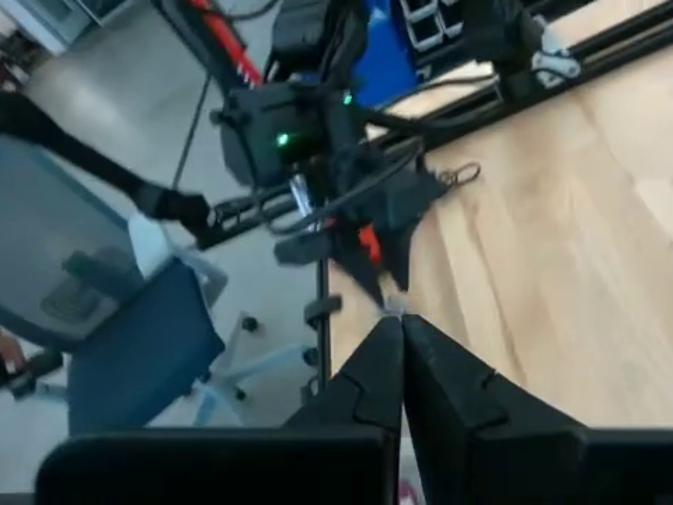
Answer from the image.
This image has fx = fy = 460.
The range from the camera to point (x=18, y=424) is 2.41 m.
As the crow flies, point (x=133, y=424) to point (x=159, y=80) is 3.90 m.
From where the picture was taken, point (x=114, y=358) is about 1.35 m away.
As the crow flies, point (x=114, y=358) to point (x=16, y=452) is 1.47 m.
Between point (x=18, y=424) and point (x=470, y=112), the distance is 2.76 m.
